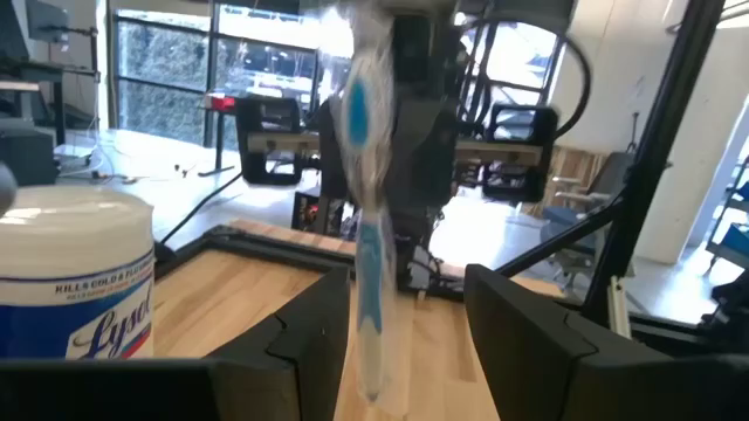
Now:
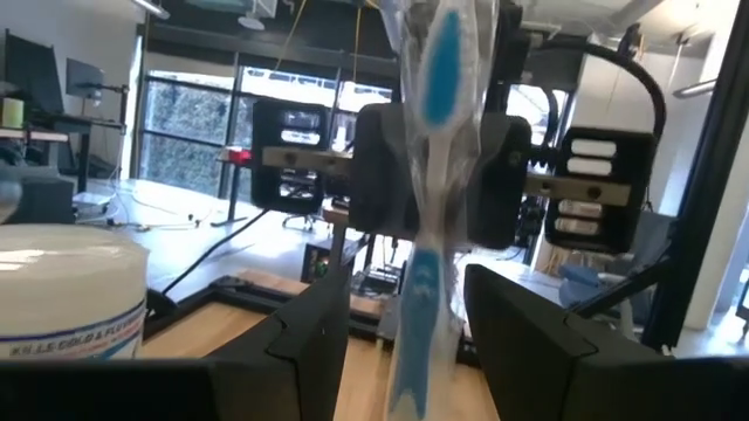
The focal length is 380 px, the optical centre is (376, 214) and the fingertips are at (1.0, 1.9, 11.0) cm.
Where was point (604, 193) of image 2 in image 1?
[521, 157]
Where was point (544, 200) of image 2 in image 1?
[478, 162]
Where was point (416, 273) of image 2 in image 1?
[363, 237]
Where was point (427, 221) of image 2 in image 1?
[364, 204]
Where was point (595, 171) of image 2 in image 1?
[517, 136]
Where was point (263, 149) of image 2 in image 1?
[248, 136]
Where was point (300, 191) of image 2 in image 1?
[282, 163]
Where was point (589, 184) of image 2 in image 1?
[508, 150]
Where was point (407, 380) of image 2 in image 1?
[366, 309]
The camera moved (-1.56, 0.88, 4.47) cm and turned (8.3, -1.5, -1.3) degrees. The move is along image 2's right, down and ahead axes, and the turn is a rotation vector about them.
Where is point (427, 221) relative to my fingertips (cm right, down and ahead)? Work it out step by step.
Match in image 1: (364, 204)
Lens distortion: small
Without the rotation = (364, 204) rotated by (-8.3, 1.5, 1.3) degrees = (374, 259)
Shift in x = 374 - 427 = -53 px
Pixels from centre = 374 - 376 = -2 px
Depth = (focal length × move right - pixels from centre × move ahead) / shift = (380 × (-1.56) - (-2) × 4.47) / (-53) = (-592.8 - (-8.94)) / (-53) = -583.86 / (-53) = 11.0 cm
Right of the camera = (x - centre x) × depth / focal length = (427 - 376) × 11.0 / 380 = 1.5 cm
Down from the camera = (y - centre y) × depth / focal length = (221 - 214) × 11.0 / 380 = 0.2 cm
From the fingertips = (right, down, depth) - fingertips = (1.5, 0.2, 11.0) - (1.0, 1.9, 11.0) = (0.5, -1.7, 0.0) cm
If I closed now, would that point be between the fingertips? maybe
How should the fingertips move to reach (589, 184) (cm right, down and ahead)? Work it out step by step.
Match in image 1: (508, 150)
Lens distortion: small
Without the rotation = (508, 150) rotated by (-8.3, 1.5, 1.3) degrees = (518, 208)
Shift in x = 518 - 589 = -71 px
Pixels from centre = 518 - 376 = 142 px
Depth = (focal length × move right - pixels from centre × move ahead) / shift = (380 × (-1.56) - 142 × 4.47) / (-71) = (-592.8 - 634.74) / (-71) = -1227.54 / (-71) = 17.3 cm
Right of the camera = (x - centre x) × depth / focal length = (589 - 376) × 17.3 / 380 = 9.7 cm
Down from the camera = (y - centre y) × depth / focal length = (184 - 214) × 17.3 / 380 = -1.4 cm
From the fingertips = (right, down, depth) - fingertips = (9.7, -1.4, 17.3) - (1.0, 1.9, 11.0) = (8.7, -3.3, 6.3) cm
If I closed now, would that point be between the fingertips? no
